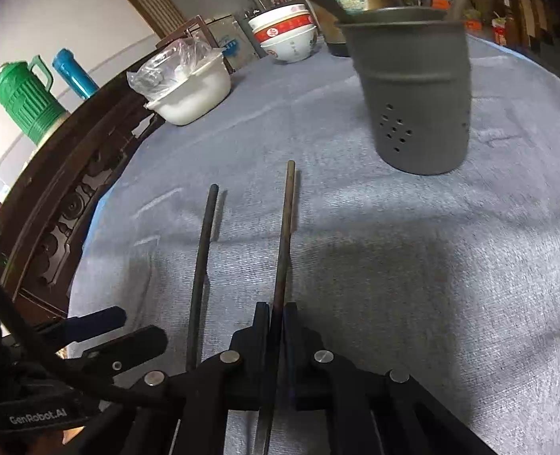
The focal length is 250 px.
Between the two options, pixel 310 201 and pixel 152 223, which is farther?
pixel 152 223

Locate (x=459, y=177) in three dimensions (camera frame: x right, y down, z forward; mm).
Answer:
(117, -35, 126)

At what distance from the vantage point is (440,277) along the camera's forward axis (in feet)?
0.334

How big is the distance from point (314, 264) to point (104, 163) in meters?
0.554

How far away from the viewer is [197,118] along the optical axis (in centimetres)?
41.4

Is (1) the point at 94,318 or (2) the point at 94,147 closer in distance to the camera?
(1) the point at 94,318

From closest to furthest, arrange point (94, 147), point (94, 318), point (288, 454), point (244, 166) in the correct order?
point (288, 454), point (94, 318), point (244, 166), point (94, 147)

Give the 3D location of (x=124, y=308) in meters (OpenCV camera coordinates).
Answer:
(-0.151, 0.077, 0.193)

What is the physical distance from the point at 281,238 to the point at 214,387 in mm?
105

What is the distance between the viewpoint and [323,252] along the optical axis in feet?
0.459

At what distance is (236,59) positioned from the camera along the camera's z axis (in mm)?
1702

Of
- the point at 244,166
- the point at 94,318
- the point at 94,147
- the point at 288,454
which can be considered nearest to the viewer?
the point at 288,454

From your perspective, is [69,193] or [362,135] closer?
[362,135]

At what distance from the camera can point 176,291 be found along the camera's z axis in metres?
0.175

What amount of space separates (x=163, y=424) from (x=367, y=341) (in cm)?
9.3

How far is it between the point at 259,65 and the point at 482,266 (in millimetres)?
595

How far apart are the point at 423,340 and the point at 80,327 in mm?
228

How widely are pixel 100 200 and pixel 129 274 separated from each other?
12.52 inches

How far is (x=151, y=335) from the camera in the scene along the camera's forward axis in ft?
0.374

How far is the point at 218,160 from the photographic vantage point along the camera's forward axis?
0.872ft

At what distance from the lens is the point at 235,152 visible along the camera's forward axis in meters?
0.260

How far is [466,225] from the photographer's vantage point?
108mm

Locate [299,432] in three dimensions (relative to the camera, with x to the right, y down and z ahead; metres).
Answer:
(0.010, 0.097, 0.086)
